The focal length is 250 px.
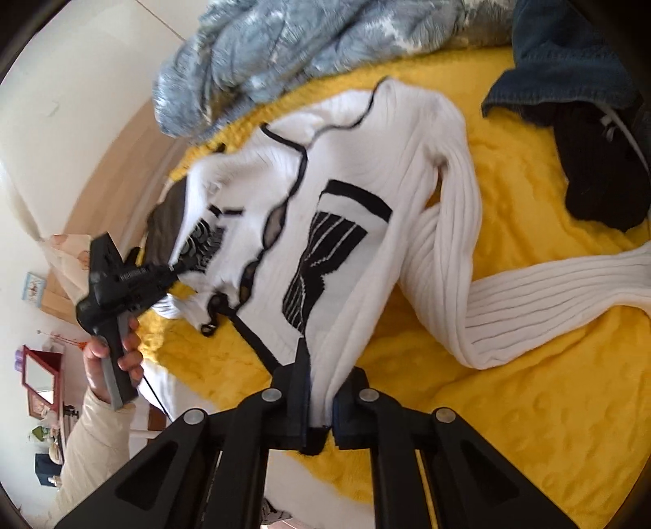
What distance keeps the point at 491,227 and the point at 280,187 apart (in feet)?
0.79

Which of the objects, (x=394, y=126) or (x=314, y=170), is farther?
(x=314, y=170)

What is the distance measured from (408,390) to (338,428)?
0.289 feet

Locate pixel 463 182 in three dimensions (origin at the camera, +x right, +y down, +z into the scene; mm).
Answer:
(93, -63, 131)

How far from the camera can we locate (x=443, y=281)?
0.377ft

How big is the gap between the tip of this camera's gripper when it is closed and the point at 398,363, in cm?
5.7

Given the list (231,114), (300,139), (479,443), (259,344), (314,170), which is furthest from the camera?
(231,114)

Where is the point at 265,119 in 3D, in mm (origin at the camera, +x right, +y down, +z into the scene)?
(-117, -362, 467)

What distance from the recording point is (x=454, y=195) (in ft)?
0.43

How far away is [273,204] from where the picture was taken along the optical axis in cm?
28.7

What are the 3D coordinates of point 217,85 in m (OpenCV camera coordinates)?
(-0.216, -0.421, 0.383)

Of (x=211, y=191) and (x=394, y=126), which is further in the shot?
(x=211, y=191)

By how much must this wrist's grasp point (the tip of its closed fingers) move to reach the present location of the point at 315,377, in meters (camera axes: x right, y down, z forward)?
(-0.002, 0.001, -0.037)

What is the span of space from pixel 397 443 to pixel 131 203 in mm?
1280

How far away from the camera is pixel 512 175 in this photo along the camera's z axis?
14.3cm

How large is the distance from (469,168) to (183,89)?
54.7 centimetres

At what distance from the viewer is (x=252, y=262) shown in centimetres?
26.8

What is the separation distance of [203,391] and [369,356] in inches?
7.71

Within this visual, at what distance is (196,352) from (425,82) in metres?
0.47

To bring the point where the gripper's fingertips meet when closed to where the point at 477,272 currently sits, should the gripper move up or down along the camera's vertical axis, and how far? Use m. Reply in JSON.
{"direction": "up", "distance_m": 0.042}

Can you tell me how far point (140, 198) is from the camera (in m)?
0.92

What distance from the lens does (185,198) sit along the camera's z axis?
1.642 ft

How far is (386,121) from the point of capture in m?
0.23

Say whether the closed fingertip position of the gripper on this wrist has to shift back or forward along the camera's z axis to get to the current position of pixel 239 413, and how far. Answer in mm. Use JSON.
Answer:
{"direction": "back", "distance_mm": 60}

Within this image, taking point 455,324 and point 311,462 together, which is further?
point 311,462

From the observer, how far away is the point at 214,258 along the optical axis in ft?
1.00

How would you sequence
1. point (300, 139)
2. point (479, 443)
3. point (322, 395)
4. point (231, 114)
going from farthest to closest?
point (231, 114) → point (300, 139) → point (322, 395) → point (479, 443)
